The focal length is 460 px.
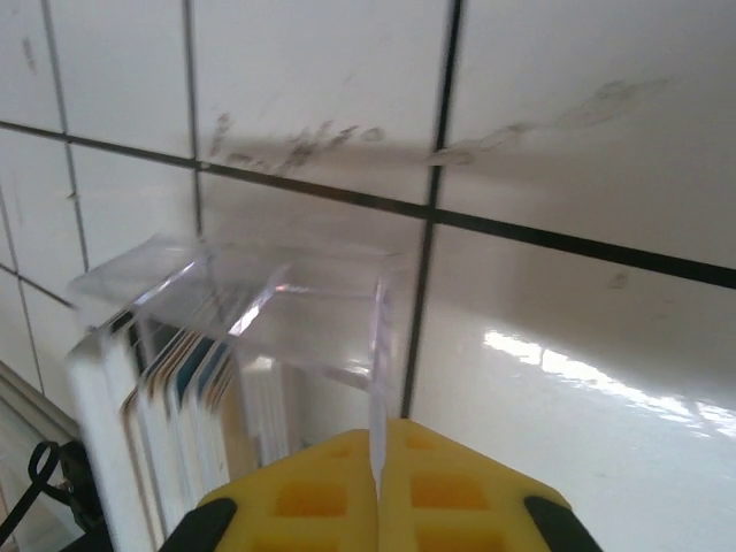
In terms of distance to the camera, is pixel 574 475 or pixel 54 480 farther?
pixel 54 480

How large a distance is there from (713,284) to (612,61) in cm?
5.0

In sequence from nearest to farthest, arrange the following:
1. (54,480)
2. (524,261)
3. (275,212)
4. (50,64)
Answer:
(524,261)
(275,212)
(50,64)
(54,480)

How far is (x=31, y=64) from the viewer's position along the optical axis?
0.223 meters

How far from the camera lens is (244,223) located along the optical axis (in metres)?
0.166

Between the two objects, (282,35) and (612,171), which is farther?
(282,35)

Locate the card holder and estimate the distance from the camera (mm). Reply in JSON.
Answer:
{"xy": [288, 288], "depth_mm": 149}

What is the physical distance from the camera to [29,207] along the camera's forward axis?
270 mm

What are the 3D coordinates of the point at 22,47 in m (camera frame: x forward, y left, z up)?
(0.223, 0.171, 0.115)

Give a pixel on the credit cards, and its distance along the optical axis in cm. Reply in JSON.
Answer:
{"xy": [185, 368], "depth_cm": 11.8}

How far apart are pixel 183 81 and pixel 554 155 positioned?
134mm

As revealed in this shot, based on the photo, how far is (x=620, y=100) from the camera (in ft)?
0.304

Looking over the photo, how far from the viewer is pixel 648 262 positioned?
0.321 feet

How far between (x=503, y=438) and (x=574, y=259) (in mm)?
56

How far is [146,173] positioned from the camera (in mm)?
193

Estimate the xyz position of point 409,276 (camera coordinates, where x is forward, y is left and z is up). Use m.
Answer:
(0.133, -0.012, 0.001)

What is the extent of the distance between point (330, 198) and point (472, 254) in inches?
1.90

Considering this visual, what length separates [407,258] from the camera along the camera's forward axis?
0.131 meters

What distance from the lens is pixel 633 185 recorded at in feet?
0.313
